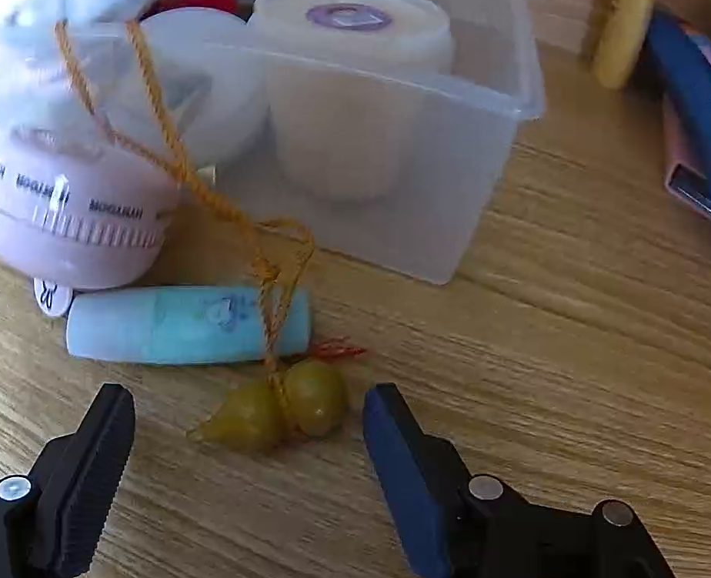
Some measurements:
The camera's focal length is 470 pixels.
Input: Work out how far the pink round case at column 77, row 222 is from the camera's viewpoint. A rough figure will do.
Output: Roughly 10 cm.
Input: I'd like to know the distance between the pink round case at column 77, row 222 and the spot at column 221, row 433. A rough figure will do.
Output: I'd say 7 cm.
Input: how far away is the spot at column 129, row 65 from the spot at column 275, row 240
A rough figure will do.
Output: approx 8 cm
Input: How far from the camera would you say the spot at column 275, row 240 is? A rough figure will do.
Output: Somewhere near 17 cm.
Input: Depth reading at the spot at column 415, row 153? A rough figure will do.
Output: Somewhere near 12 cm.
Input: Would you say the spot at column 351, row 186 lies more than 30 cm from where the camera is? True or false?
Output: False.
